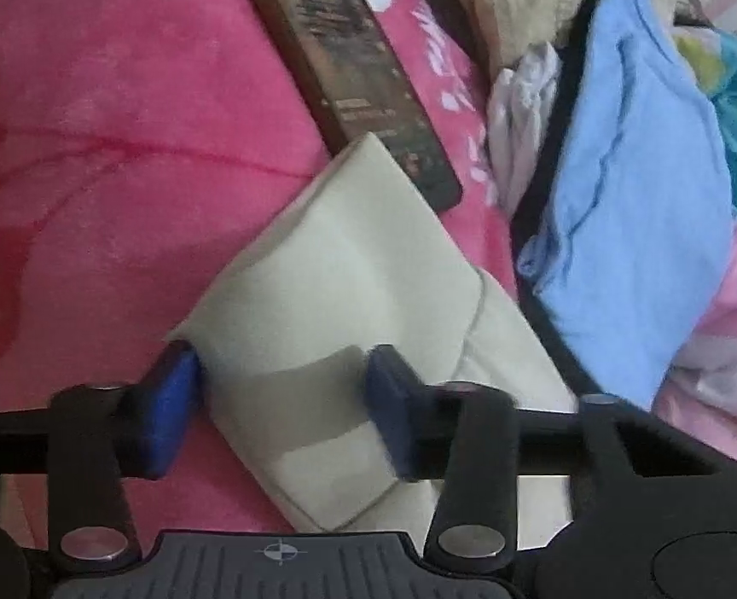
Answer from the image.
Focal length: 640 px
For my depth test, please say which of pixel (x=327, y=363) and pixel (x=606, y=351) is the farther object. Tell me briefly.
Between pixel (x=327, y=363) and pixel (x=606, y=351), the object deeper in the scene is pixel (x=606, y=351).
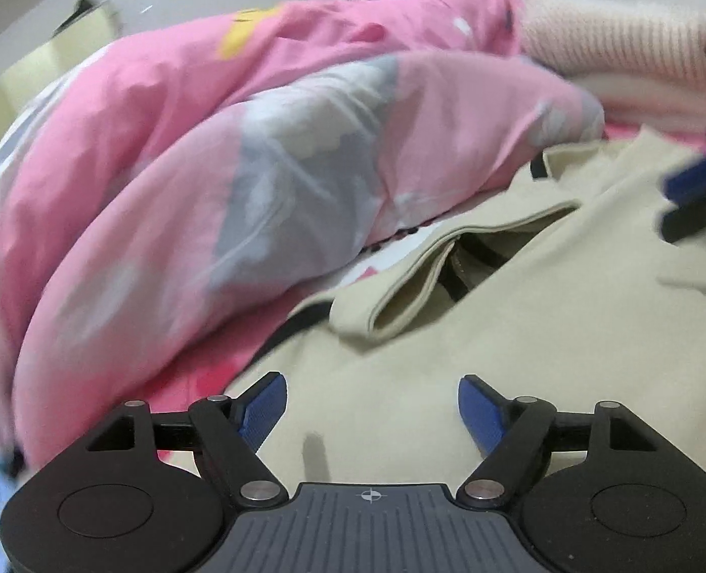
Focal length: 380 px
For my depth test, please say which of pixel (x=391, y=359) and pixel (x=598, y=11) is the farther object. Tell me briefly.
Between pixel (x=391, y=359) and pixel (x=598, y=11), the object deeper in the scene is pixel (x=598, y=11).
